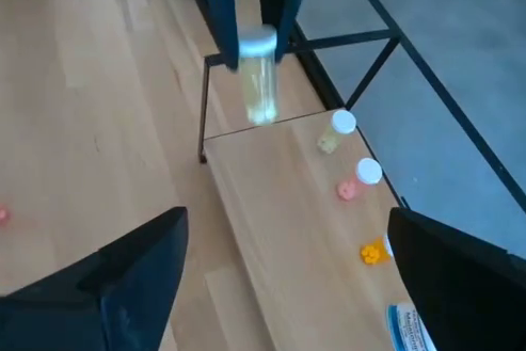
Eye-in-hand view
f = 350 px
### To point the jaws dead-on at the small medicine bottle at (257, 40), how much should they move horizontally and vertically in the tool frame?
0.8 centimeters to the left, 5.2 centimeters up

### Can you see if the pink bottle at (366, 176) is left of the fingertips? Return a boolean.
false

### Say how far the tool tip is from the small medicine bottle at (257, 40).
13.2 centimeters

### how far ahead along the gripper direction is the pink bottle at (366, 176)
22.2 centimeters

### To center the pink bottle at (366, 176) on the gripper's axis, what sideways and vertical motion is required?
10.2 centimeters to the right, 7.8 centimeters down

